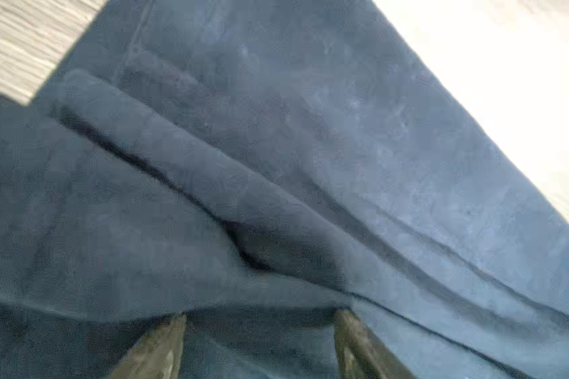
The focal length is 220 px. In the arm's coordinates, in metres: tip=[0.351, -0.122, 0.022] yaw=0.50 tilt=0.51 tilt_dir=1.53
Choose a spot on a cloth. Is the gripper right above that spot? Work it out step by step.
Cloth: pixel (242, 168)
Where the gripper would land: (246, 316)
Error right in the image ≈ -0.002 m
Error up in the image ≈ 0.061 m
Image right, in the arm's axes = (cos(yaw), sin(yaw)) = (cos(0.50), sin(0.50)) = (0.878, 0.479)
Image up, in the arm's axes = (-sin(yaw), cos(yaw)) = (-0.479, 0.878)
Move = error right × image right + error up × image up = -0.002 × (0.878, 0.479) + 0.061 × (-0.479, 0.878) = (-0.031, 0.053) m
Target = tip + move = (0.351, -0.122) + (-0.031, 0.053) = (0.320, -0.069) m
Length of the move = √((-0.031)² + 0.053²) = 0.061 m
Lined up (within 0.02 m)? 0.061 ≥ 0.02, so no
